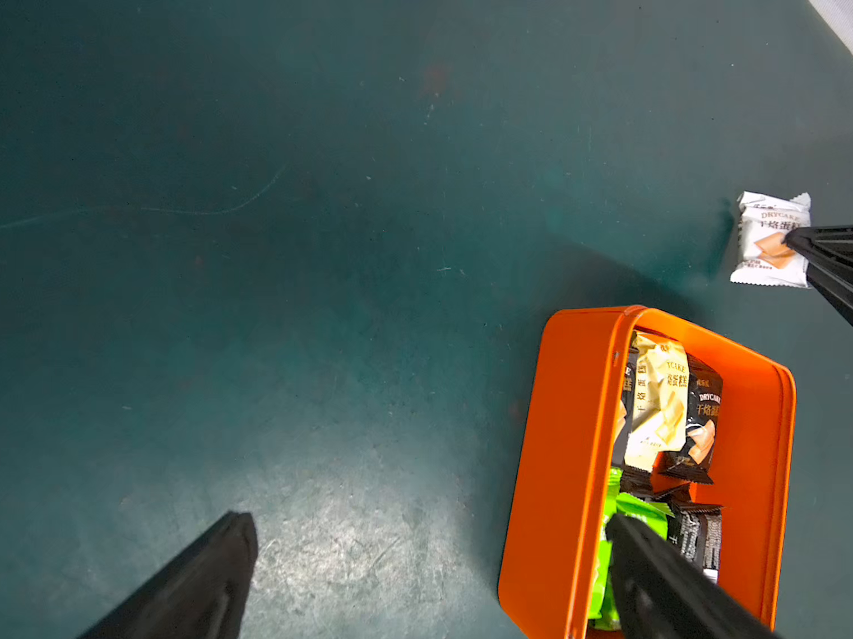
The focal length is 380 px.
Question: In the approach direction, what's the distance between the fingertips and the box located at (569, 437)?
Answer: About 9.1 centimetres

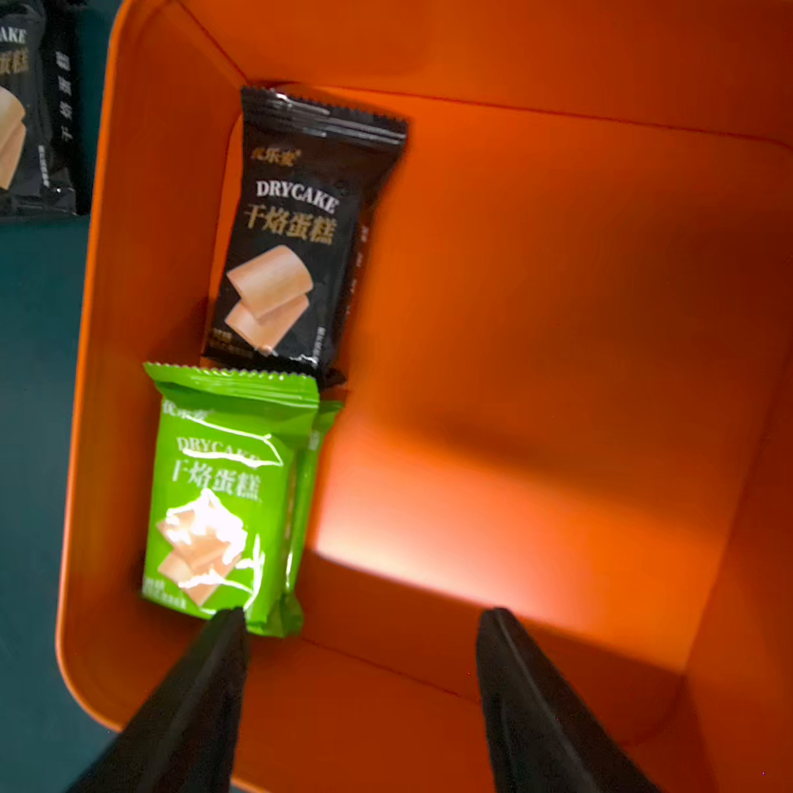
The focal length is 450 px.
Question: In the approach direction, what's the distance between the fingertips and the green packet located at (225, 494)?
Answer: About 4.9 centimetres

